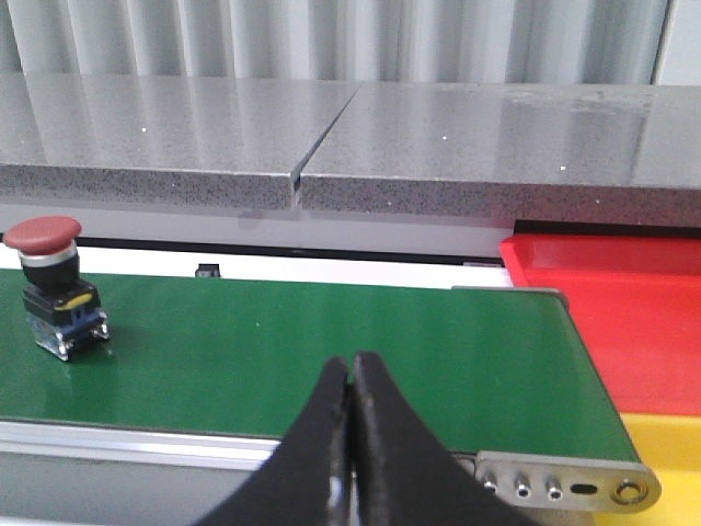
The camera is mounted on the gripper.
Q: How far must I translate sideways so my jaws align with the red tray at x=613, y=308? Reply in plain English.
A: The horizontal offset in the image from the tool tip to the red tray at x=613, y=308 is 9.2 inches to the right.
Q: I'd like the distance from the camera to the red tray at x=613, y=308. Reply in plain English.
A: From the look of it, the red tray at x=613, y=308 is 19.2 inches from the camera.
